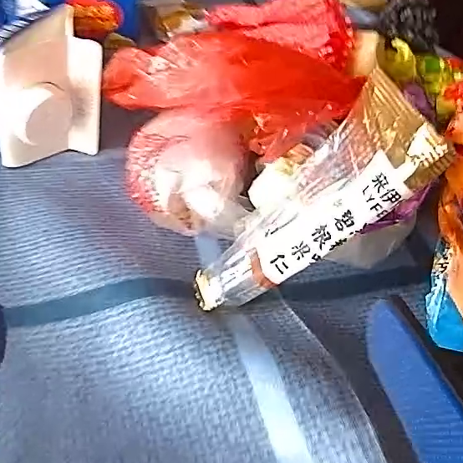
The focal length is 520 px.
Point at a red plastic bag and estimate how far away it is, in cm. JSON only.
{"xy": [279, 91], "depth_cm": 20.7}
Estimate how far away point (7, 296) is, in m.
0.202
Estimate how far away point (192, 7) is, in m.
0.410
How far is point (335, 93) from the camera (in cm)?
21.7
